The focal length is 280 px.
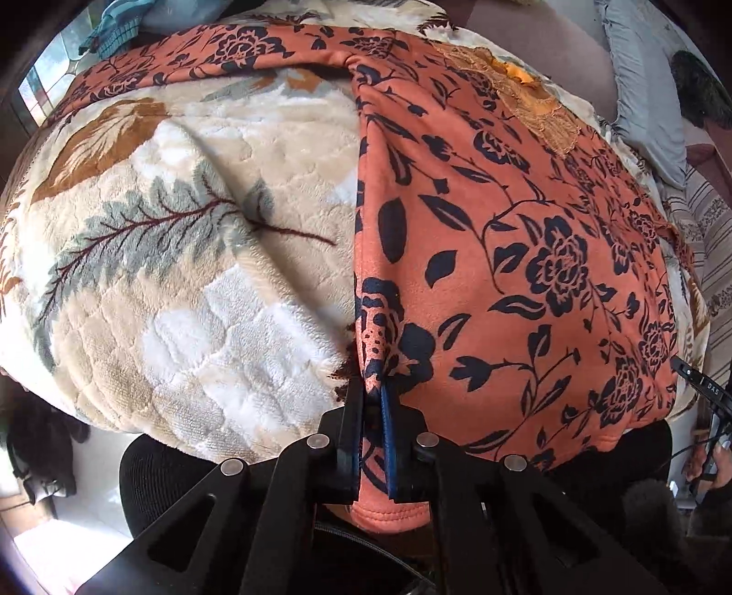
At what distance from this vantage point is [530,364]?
165 mm

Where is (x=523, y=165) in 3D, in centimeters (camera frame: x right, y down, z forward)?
(14.3, -13.2, 21.0)

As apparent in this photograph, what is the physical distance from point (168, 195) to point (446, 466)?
0.683ft

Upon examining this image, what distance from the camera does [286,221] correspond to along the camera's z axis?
160 mm

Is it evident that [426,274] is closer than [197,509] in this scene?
No

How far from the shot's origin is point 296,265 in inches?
6.16

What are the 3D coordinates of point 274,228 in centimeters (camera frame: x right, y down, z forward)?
(-5.4, -4.8, 15.8)

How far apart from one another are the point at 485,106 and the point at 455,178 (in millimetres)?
183

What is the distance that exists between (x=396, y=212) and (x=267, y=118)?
12.9cm

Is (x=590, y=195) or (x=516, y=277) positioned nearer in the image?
(x=516, y=277)

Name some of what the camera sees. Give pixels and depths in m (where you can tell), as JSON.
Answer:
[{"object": "orange floral garment", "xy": [526, 256], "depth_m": 0.179}, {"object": "grey pillow", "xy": [641, 92]}, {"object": "embroidered neckline", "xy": [540, 105], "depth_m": 0.303}, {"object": "leaf-print blanket", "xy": [183, 256], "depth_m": 0.142}]

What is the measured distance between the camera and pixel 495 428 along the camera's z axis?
5.97 inches

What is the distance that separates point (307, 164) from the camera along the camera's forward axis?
0.17 metres

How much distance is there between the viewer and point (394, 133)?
0.537 feet

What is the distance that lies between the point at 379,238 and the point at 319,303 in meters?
0.05

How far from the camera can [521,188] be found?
192 mm

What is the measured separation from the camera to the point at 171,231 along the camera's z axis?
5.60 inches

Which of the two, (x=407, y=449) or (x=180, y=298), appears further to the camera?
(x=180, y=298)
